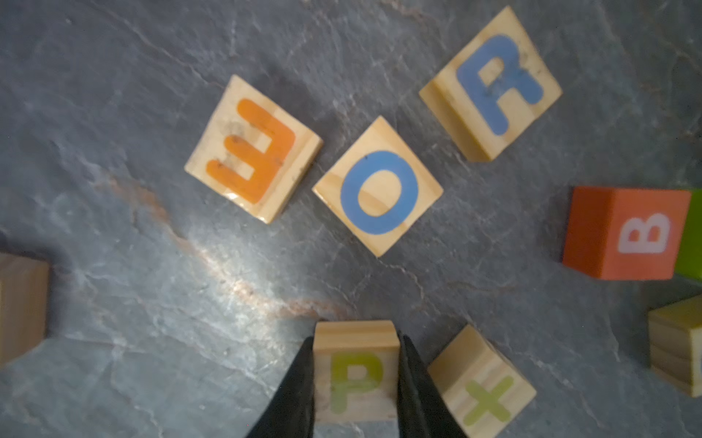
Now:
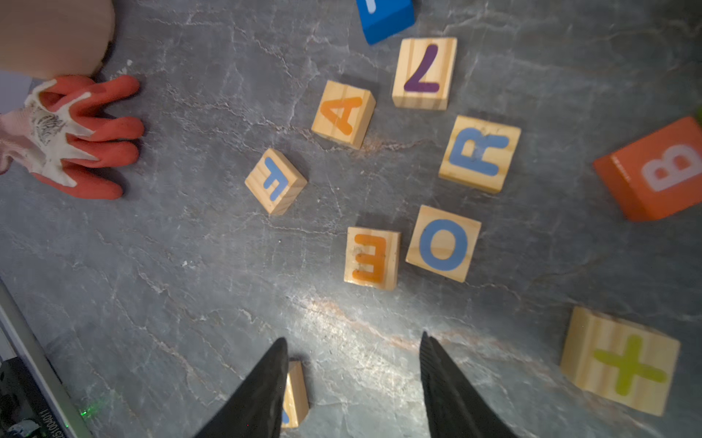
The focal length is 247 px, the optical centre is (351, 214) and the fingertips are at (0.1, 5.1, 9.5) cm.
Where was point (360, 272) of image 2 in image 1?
[223, 168]
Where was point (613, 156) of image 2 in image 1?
[615, 192]
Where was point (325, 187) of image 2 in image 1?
out of view
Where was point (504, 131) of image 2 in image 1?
[544, 79]
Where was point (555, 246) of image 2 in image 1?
[488, 257]
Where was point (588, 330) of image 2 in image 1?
[477, 360]
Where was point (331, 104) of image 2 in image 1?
out of view
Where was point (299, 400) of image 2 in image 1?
[21, 321]
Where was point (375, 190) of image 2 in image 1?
[314, 49]
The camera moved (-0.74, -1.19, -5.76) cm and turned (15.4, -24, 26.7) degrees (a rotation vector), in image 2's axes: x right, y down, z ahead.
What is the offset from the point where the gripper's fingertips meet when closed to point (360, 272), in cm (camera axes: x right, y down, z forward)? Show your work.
In image 1: (223, 168)
Lens distortion: small
With the camera's turn undone = (223, 168) rotated by (-15.4, 24, -26.7) degrees = (341, 268)
Shift in x = 341 − 360 = -19 px
Pixels from centre = 341 − 351 = -10 px
Depth = (focal length × move right − pixels from centre × move ahead) ÷ shift = (247 × (-0.74) − (-10) × (-5.76)) ÷ (-19) = (-182.78 − 57.6) ÷ (-19) = -240.38 ÷ (-19) = 12.7 cm
Right of the camera ≈ 0.5 cm
Down from the camera ≈ 2.8 cm
Offset = (right, down, depth) − fingertips = (0.5, 2.8, 12.7) − (0.1, 5.1, 9.5) = (0.4, -2.3, 3.2) cm
Would closing now pinch that exact spot? no
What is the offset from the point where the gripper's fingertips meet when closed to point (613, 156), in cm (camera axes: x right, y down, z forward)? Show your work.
In image 1: (615, 192)
Lens distortion: small
With the camera's turn undone = (615, 192) rotated by (-15.4, 24, -26.7) degrees = (914, 20)
Shift in x = 914 − 613 = 301 px
Pixels from centre = 914 − 351 = 563 px
Depth = (focal length × move right − pixels from centre × move ahead) ÷ shift = (247 × (-0.74) − 563 × (-5.76)) ÷ 301 = (-182.78 − (-3242.88)) ÷ 301 = 3060.1 ÷ 301 = 10.2 cm
Right of the camera ≈ 10.9 cm
Down from the camera ≈ -2.2 cm
Offset = (right, down, depth) − fingertips = (10.9, -2.2, 10.2) − (0.1, 5.1, 9.5) = (10.8, -7.3, 0.7) cm
Would closing now pinch that exact spot? no
